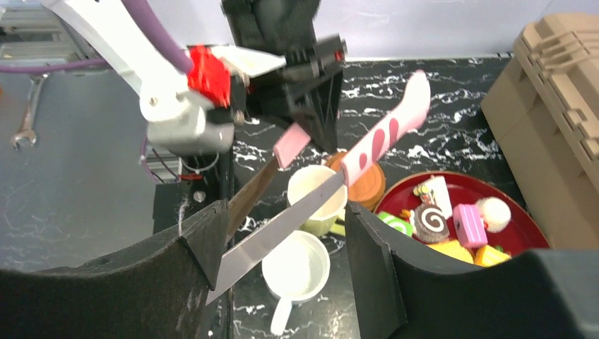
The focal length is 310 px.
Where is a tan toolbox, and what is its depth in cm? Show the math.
Position in the image: (540, 105)
Endpoints: (540, 21), (540, 227)
Apparent size = 227 - 21 = 206 px
Real size ≈ 33.7 cm
Distance from the camera = focal length × real size / apparent size = 310 × 33.7 / 206 = 50.7 cm
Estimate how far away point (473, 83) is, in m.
0.698
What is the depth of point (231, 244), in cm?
49.2
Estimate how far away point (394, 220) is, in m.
0.470
